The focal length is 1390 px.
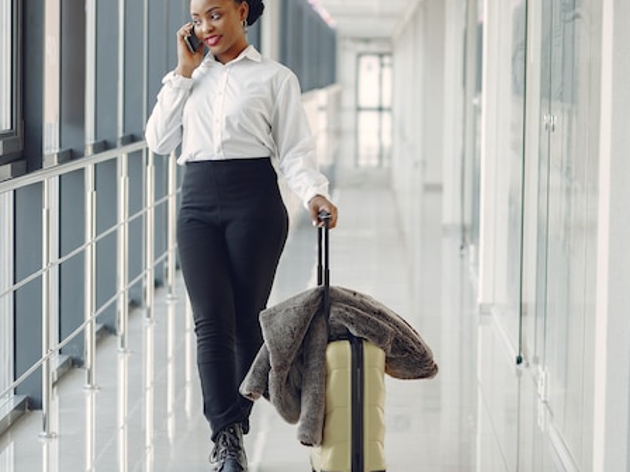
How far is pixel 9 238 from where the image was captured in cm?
563

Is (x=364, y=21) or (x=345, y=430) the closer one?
(x=345, y=430)

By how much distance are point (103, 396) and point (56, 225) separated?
1.10 metres

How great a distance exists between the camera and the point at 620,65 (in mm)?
3712

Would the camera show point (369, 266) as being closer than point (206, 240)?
No

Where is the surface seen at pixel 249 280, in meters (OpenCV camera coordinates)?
(-0.20, 0.14, 4.31)

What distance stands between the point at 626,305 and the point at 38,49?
260 centimetres

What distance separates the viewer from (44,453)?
4.80 metres

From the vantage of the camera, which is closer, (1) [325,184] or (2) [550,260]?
(1) [325,184]

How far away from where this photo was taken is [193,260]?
426cm

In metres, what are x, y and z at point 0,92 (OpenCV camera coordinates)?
(-1.21, -0.56, 5.39)

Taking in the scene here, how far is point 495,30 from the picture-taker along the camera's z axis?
25.9ft

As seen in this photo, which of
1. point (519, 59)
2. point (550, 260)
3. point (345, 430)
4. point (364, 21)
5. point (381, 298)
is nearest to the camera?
point (345, 430)

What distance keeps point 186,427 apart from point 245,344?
0.90 metres

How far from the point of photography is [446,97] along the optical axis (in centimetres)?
1233

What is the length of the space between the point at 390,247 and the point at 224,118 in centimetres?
653

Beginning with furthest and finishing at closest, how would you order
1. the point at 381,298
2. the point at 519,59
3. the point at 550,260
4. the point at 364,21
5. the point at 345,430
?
the point at 364,21 → the point at 381,298 → the point at 519,59 → the point at 550,260 → the point at 345,430

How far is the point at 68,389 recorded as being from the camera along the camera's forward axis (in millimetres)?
5842

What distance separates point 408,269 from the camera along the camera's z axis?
31.5 feet

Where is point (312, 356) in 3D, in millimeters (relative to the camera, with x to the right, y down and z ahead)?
(-6, 351, 4073)

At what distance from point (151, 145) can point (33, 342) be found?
150 centimetres

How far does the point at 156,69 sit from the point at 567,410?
4854 mm

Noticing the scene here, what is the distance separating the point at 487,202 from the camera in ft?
25.5
